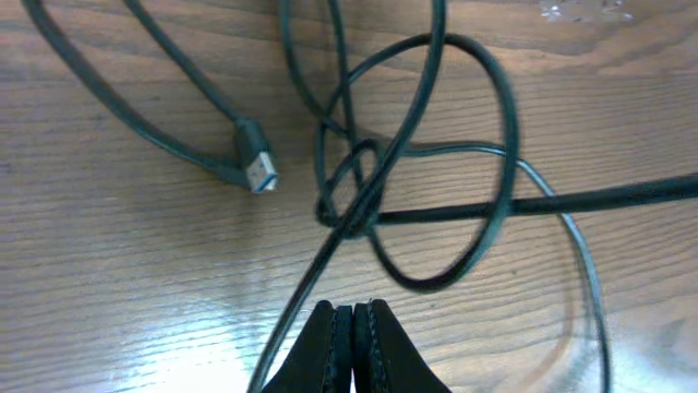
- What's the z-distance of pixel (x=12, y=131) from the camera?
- Roughly 144 mm.
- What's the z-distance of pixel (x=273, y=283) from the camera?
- Roughly 171 mm.
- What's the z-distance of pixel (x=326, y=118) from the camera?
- Roughly 184 mm.
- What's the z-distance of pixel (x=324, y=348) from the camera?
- Roughly 65 mm.
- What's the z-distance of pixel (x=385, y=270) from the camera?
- Roughly 189 mm.
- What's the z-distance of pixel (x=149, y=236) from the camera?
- Roughly 157 mm.
